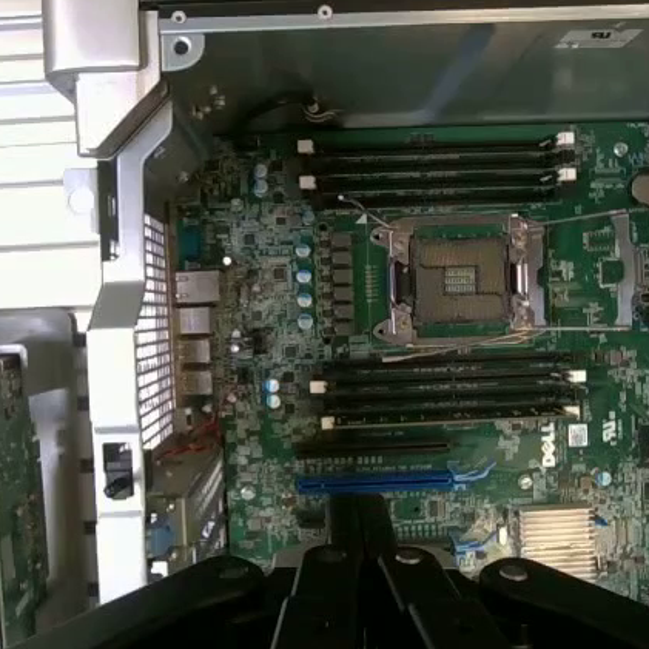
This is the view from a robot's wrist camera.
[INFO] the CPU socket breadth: 3.3 inches.
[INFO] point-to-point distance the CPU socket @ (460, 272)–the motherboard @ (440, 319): 1.2 inches.
